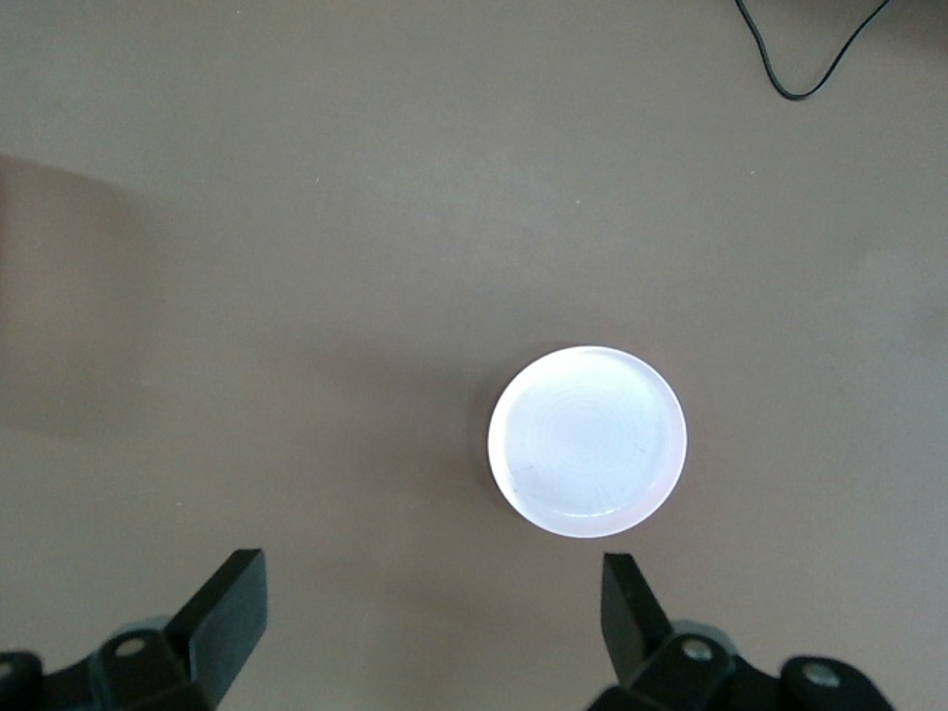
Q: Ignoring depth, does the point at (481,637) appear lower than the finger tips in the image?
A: Yes.
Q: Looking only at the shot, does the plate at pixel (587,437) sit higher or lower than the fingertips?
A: In the shot, the plate at pixel (587,437) appears higher than the fingertips.
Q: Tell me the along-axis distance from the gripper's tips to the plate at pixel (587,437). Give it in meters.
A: About 0.382 m along the axis.
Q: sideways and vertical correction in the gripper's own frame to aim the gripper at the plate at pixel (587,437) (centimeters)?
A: Move 12.0 cm right and 6.2 cm down.
